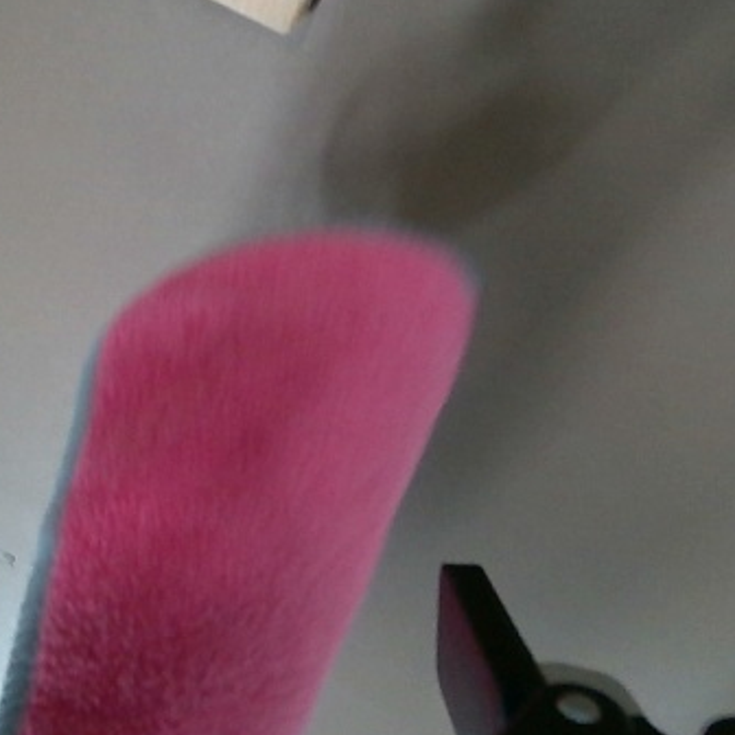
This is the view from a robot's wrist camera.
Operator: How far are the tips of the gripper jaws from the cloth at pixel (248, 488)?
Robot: 28 millimetres away.
